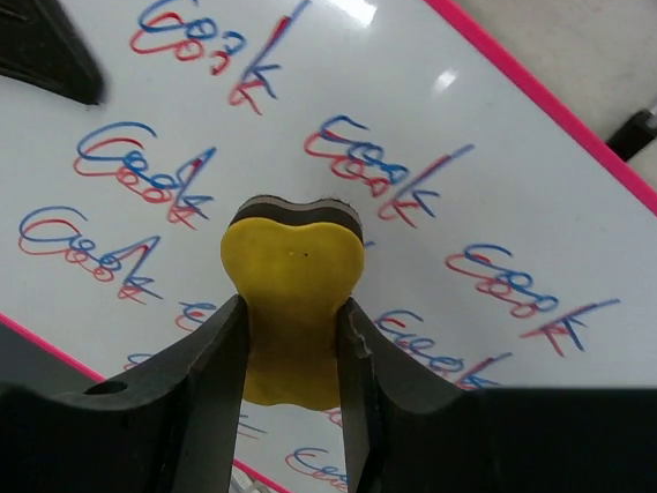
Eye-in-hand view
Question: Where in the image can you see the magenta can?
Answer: I'd need a view that shows the magenta can, and this one doesn't.

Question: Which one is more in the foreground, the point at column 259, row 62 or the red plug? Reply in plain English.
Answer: I can't spot any red plug.

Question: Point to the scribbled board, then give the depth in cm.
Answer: column 521, row 193, 19.1 cm

